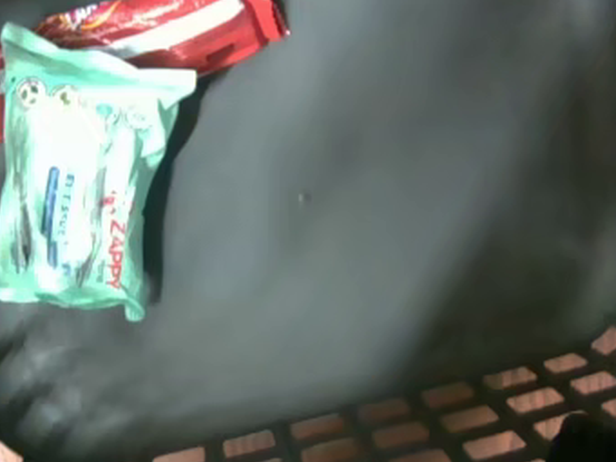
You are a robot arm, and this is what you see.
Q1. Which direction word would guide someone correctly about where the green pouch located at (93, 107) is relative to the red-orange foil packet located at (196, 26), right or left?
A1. Left

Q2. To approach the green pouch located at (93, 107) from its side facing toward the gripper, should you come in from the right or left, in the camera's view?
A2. Right

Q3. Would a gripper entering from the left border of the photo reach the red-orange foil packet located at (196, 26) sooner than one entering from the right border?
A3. Yes

